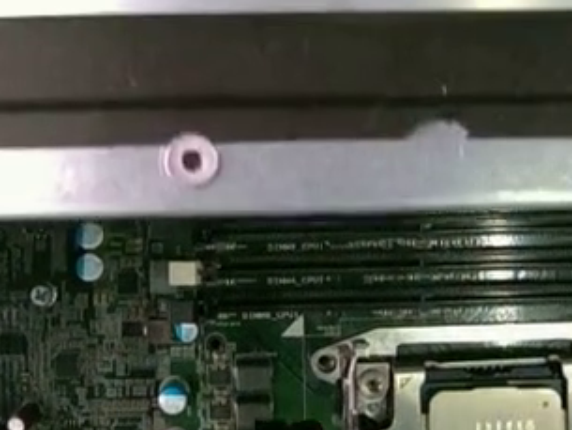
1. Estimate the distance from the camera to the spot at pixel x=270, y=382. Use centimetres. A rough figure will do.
roughly 22 centimetres
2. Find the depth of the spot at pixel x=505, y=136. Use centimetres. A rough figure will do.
roughly 7 centimetres
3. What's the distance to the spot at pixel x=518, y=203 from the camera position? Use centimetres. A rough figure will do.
roughly 7 centimetres
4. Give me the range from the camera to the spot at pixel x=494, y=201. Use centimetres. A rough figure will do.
roughly 7 centimetres
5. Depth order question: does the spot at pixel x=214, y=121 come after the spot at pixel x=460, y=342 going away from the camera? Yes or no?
no
